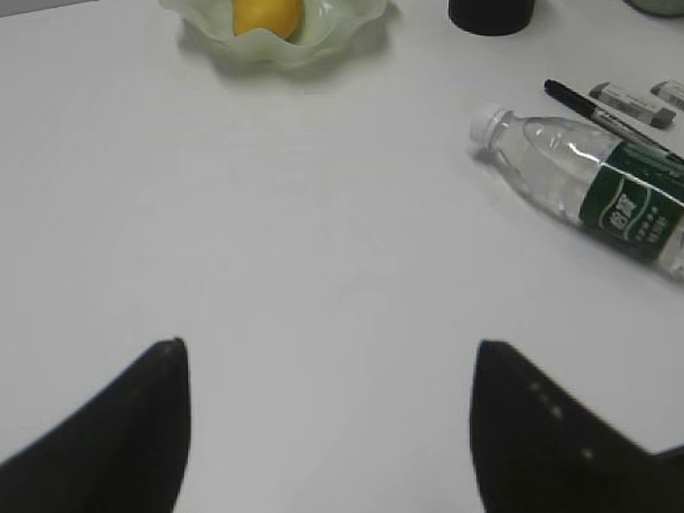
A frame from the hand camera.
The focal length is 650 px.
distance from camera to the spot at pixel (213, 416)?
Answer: It's about 37.4 cm away.
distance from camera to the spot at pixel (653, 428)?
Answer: It's about 37.0 cm away.
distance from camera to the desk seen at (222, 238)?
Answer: It's about 45.1 cm away.
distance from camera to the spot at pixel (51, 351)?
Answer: It's about 39.9 cm away.
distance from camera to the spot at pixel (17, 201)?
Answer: It's about 47.4 cm away.
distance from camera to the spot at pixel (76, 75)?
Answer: It's about 56.6 cm away.
